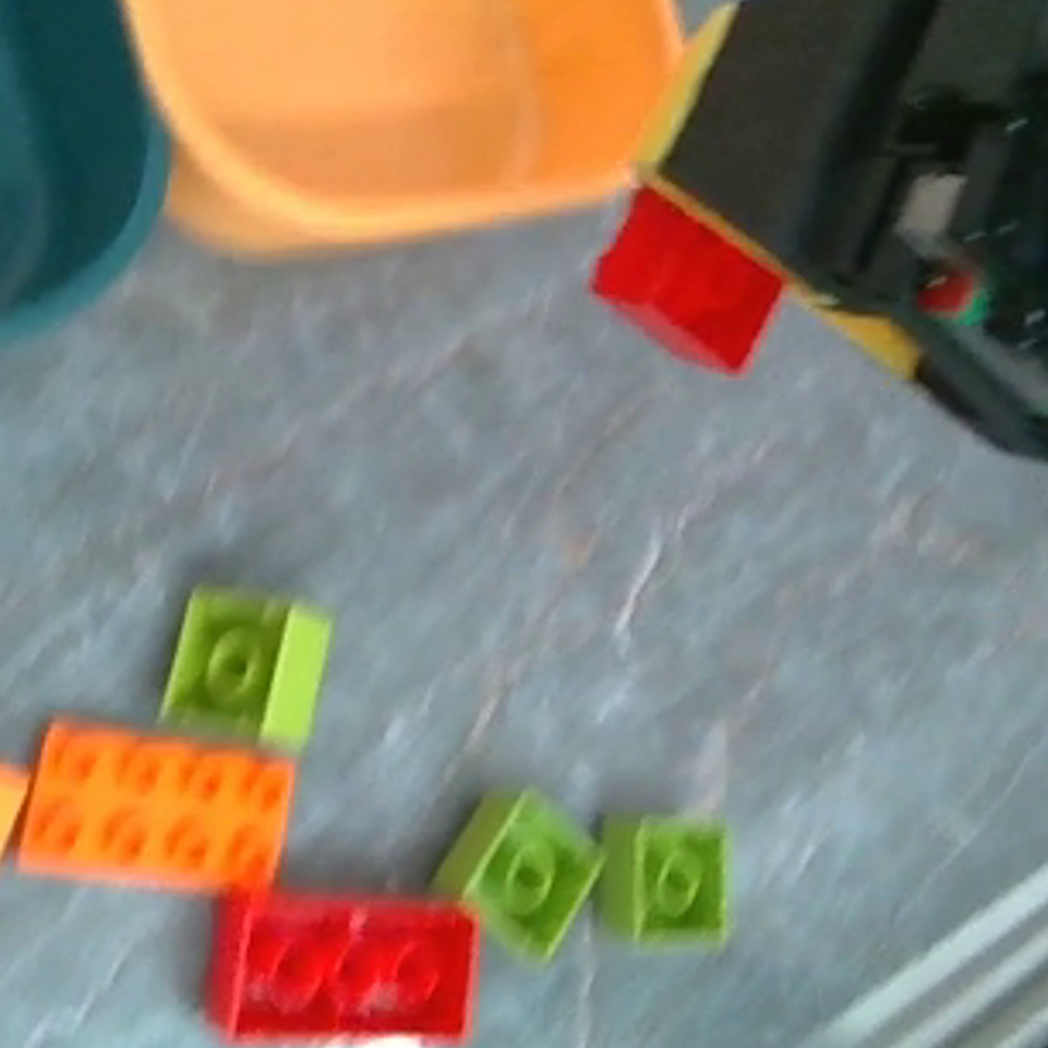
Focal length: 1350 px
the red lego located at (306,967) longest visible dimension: 6.7 cm
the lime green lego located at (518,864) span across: 3.8 cm
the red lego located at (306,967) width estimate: 3.4 cm
